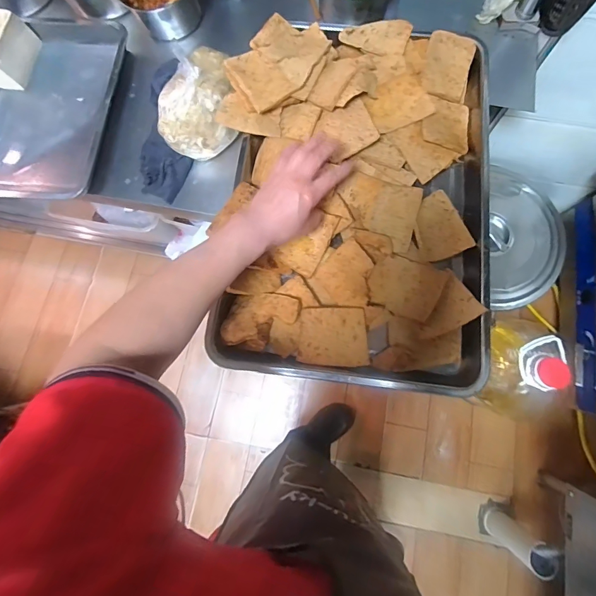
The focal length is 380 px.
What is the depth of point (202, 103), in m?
0.631
